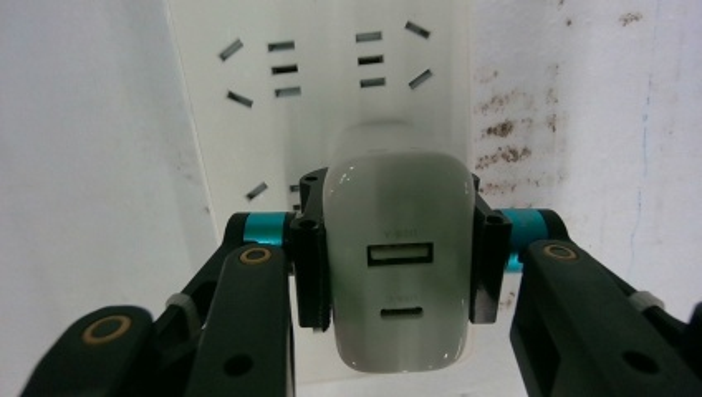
What would you say the width of the white plug adapter is (mm)?
Answer: About 32 millimeters across.
